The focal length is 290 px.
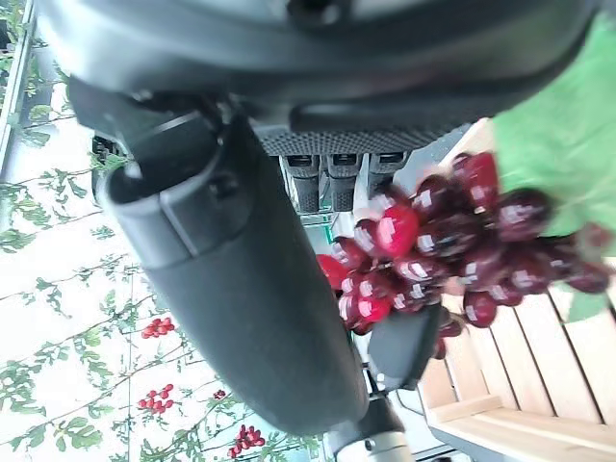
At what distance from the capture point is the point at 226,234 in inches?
1.93

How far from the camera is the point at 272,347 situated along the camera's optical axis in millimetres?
62

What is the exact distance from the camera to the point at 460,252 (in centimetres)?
13.5

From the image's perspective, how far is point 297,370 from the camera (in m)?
0.066

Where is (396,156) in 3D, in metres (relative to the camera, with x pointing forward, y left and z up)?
(0.126, -0.039, 0.037)

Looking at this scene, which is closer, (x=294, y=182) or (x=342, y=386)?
(x=342, y=386)

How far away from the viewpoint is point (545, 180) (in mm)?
123

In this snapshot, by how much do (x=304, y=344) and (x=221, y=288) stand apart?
0.079ft

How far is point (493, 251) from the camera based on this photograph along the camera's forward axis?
13.1 cm

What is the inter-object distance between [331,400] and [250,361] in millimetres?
28

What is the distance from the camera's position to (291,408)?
0.071 metres

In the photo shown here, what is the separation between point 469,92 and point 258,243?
0.043 m

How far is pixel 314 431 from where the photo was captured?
79 millimetres

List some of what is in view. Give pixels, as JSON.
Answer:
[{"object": "grapes", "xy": [433, 241]}]

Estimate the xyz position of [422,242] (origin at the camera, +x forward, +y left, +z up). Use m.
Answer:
(0.136, -0.055, -0.001)

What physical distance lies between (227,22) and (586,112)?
14.6 centimetres

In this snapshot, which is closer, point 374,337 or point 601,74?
point 601,74
